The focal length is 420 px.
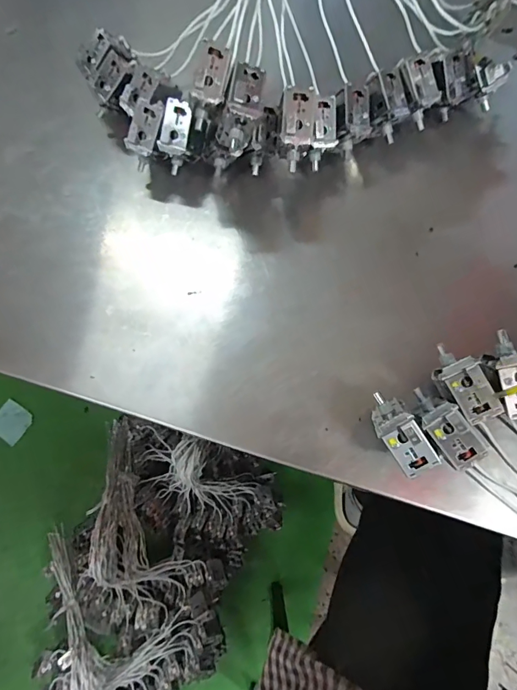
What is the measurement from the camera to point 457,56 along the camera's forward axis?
0.334 m

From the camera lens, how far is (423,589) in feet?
1.430

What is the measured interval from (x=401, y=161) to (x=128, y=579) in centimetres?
79.1

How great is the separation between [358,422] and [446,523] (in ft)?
0.790

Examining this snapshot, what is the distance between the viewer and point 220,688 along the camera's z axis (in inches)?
31.84

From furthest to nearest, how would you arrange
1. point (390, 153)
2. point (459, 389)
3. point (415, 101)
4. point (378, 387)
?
point (390, 153), point (415, 101), point (378, 387), point (459, 389)

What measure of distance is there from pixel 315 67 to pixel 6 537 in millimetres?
1018

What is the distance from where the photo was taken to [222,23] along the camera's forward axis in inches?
13.36

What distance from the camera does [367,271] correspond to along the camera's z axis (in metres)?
0.333

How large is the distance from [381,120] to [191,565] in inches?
31.33

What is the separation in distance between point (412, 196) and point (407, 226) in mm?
34

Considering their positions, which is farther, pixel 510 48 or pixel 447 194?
pixel 447 194

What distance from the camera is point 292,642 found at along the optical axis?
0.426 m

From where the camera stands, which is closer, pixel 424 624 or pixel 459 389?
pixel 459 389

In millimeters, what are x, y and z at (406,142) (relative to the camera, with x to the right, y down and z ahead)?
(132, -181, 371)

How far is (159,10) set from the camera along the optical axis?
0.847 metres

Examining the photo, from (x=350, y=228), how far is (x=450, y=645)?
0.416 metres

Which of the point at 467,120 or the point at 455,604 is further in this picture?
the point at 455,604

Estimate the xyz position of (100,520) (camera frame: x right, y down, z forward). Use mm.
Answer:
(-267, 298, 705)

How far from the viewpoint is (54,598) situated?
77.4cm

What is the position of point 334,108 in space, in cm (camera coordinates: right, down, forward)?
(6.0, -18.6, 32.5)

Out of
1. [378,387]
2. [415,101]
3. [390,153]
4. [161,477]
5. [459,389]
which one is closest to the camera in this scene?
[459,389]

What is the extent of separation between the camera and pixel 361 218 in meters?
0.349
